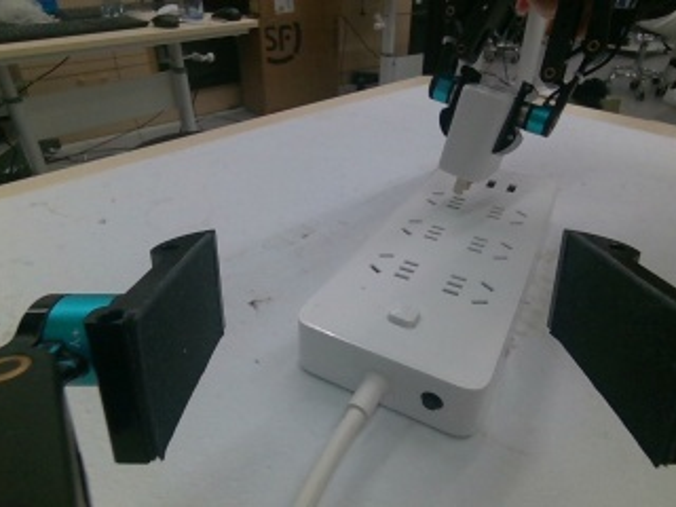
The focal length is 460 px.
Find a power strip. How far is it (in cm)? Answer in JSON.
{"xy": [406, 320], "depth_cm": 19.8}
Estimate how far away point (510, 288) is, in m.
0.223
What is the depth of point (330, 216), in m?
0.341
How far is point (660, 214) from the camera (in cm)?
34.9
